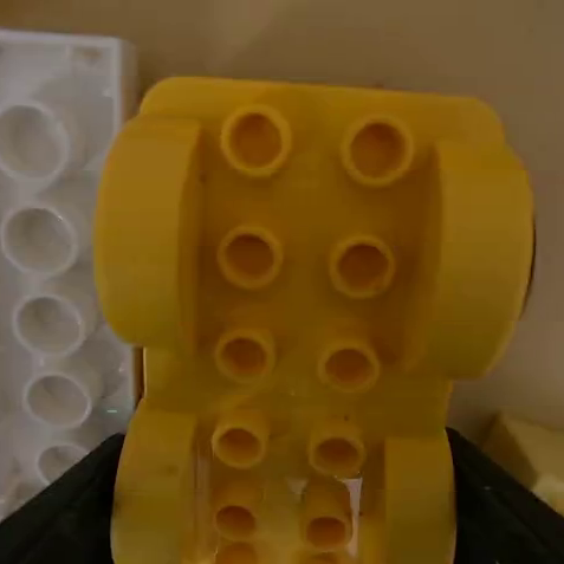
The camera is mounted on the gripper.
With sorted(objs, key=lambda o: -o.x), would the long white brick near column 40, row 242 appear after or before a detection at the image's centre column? after
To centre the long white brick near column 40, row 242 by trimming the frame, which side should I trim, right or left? right
